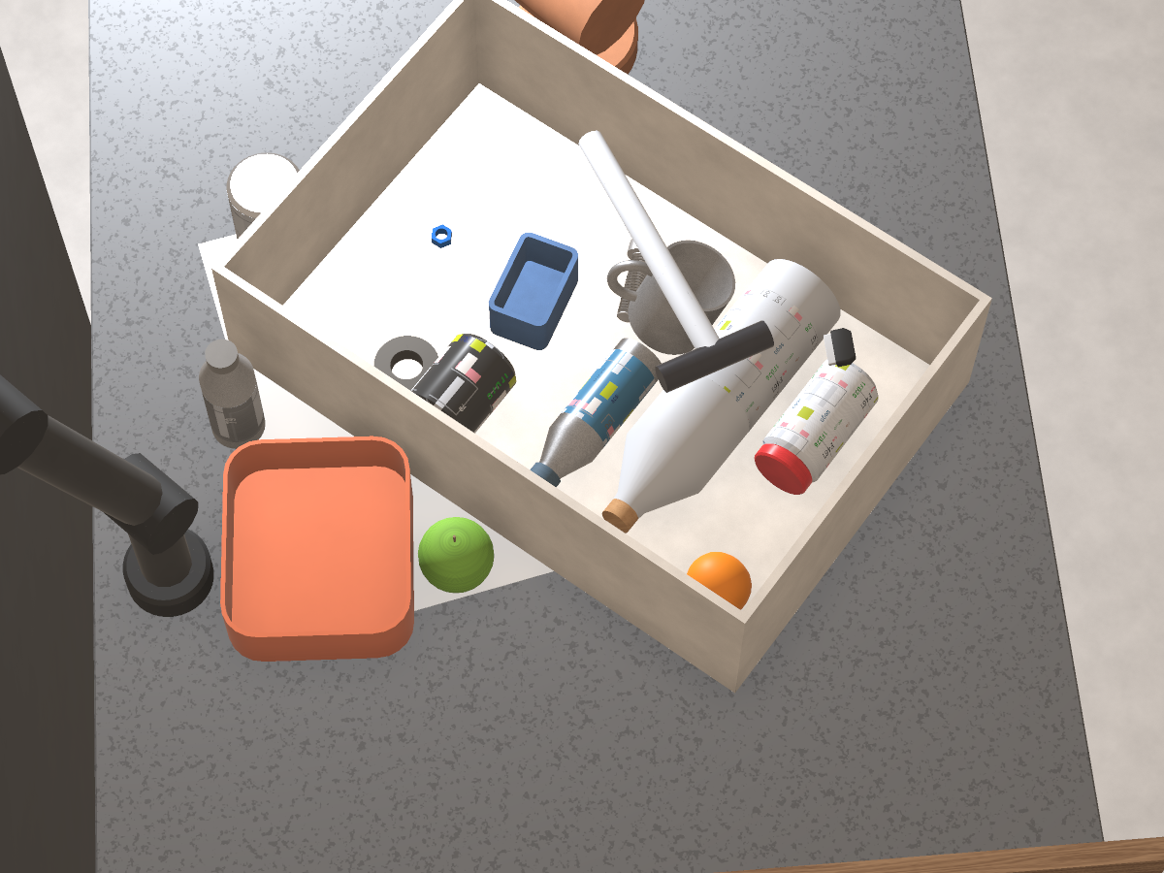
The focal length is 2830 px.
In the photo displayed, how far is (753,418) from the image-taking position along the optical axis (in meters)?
2.670

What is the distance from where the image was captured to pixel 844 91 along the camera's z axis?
9.527 feet

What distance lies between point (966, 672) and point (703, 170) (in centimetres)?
54.7

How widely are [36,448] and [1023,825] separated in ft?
3.147

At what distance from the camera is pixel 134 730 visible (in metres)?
2.598

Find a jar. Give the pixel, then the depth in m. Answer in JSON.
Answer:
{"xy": [816, 427], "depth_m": 2.662}

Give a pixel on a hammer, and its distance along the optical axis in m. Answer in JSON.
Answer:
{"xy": [671, 281], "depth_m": 2.650}

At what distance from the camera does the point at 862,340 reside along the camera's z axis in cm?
277.3

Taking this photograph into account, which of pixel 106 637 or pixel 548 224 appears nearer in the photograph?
pixel 106 637

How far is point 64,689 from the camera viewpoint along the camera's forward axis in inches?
127.44

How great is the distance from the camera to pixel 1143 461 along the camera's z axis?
3.772 metres

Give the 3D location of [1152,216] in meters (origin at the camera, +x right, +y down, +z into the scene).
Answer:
(0.795, -0.306, 3.937)

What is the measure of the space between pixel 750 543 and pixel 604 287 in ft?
1.012

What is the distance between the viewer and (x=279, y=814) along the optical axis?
256.4cm

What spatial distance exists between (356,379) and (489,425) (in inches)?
7.08

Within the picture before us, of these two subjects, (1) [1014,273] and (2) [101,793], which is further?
(1) [1014,273]

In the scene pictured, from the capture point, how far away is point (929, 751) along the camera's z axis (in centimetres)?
259.1

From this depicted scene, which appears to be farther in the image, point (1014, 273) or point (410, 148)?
point (1014, 273)

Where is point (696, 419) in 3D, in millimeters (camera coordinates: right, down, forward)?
(107, -16, 2630)
